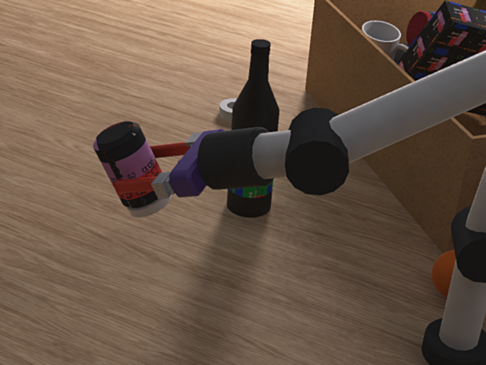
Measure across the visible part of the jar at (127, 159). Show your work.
Physical size ≈ 12.3 cm
Opposite edges: (110, 126), (154, 213)
Apparent size = sqrt((154 - 110)^2 + (213 - 126)^2) = 97 px
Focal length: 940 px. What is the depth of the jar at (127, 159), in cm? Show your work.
Depth = focal length * physical size / apparent size = 940 * 12.3 / 97 = 119.2 cm
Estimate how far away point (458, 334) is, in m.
1.274
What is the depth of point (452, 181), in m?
1.473
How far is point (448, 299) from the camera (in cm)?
127.0
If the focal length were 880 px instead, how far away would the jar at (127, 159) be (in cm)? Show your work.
Depth = focal length * physical size / apparent size = 880 * 12.3 / 97 = 111.6 cm
